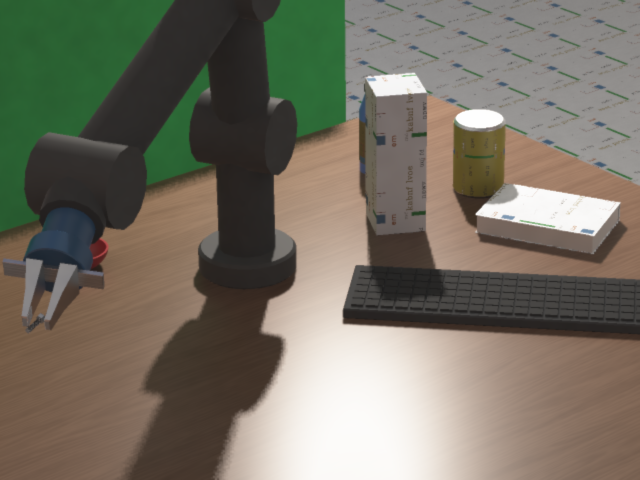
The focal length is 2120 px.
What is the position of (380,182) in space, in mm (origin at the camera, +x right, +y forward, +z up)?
(83, 2890, 79)

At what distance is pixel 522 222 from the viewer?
2891 mm

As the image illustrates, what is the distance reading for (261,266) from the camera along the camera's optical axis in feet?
9.09

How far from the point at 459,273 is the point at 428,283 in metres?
0.05

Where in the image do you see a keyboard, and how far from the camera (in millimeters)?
(494, 299), 2709 millimeters

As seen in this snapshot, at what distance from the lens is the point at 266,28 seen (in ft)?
11.27

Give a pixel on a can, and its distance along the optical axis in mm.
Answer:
(478, 153), 2996 mm

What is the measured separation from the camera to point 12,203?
3234mm

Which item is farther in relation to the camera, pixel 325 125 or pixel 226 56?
pixel 325 125

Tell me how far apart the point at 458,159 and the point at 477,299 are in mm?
362

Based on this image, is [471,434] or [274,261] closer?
[471,434]

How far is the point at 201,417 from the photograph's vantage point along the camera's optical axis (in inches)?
97.82

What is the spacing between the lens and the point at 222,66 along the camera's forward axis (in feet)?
8.74

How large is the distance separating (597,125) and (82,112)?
2095mm

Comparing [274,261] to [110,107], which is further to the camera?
[274,261]

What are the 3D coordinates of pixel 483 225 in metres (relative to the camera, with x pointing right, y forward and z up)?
(0.226, 2.919, 0.020)

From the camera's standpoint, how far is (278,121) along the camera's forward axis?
271.5 centimetres

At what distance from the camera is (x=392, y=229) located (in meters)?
2.92

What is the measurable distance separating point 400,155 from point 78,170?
0.59 metres
